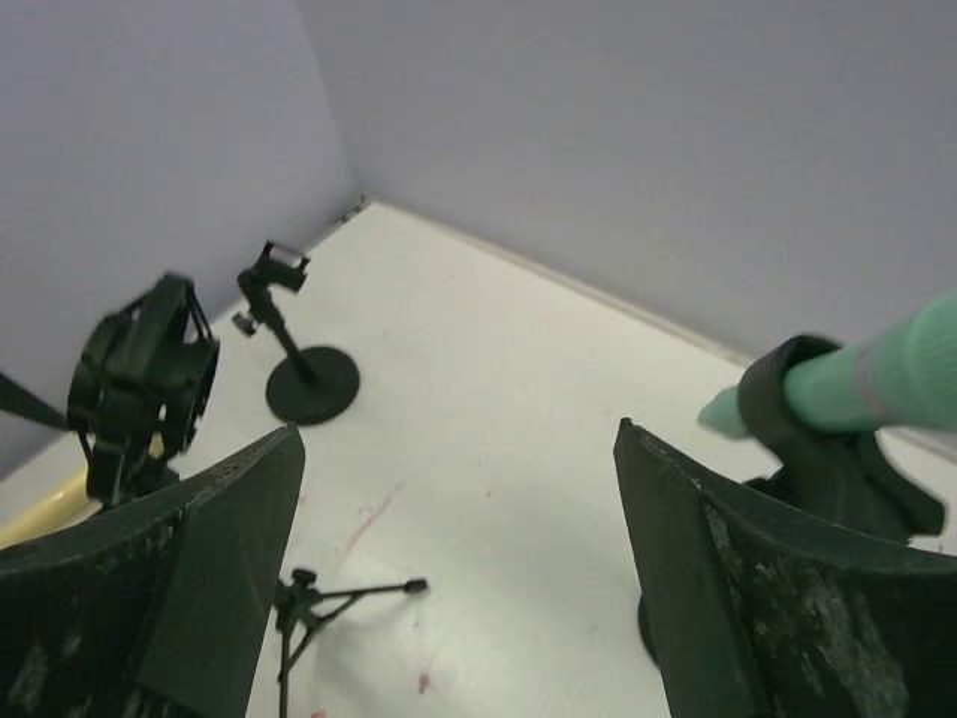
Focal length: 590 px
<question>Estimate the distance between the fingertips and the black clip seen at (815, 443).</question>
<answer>~18.0 centimeters</answer>
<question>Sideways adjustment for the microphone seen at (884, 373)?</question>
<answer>14.7 centimeters right</answer>
